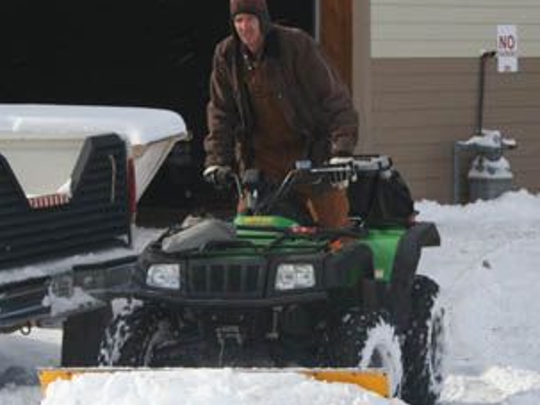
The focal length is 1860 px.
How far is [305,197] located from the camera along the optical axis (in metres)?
8.75

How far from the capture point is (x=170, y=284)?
789cm

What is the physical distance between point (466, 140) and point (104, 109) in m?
8.44

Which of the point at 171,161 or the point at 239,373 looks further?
the point at 171,161

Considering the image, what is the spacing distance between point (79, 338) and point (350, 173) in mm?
1825

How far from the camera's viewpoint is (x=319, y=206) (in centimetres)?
876

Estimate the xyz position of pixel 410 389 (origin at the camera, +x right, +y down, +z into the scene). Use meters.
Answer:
(0.65, 0.86, 8.51)

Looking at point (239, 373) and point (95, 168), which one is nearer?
point (239, 373)

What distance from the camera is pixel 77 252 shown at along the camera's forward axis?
8977 mm

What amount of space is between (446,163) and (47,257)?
9.70 m

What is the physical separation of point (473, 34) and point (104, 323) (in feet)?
31.9

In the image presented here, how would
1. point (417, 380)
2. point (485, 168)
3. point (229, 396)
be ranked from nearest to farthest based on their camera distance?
1. point (229, 396)
2. point (417, 380)
3. point (485, 168)

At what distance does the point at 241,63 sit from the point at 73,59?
600 inches

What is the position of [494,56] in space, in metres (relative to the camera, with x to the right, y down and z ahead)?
(2.23, -1.45, 18.43)

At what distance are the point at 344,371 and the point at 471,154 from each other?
10808 millimetres

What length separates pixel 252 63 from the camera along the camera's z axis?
9.00 m

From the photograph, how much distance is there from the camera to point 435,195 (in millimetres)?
17981

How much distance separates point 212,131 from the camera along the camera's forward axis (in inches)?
362

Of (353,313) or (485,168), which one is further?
(485,168)

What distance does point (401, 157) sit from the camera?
57.9 feet

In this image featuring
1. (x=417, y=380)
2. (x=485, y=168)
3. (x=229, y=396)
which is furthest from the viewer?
(x=485, y=168)

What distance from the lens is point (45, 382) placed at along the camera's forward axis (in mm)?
7553

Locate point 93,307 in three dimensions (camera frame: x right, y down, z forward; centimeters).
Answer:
(-83, 50, 875)
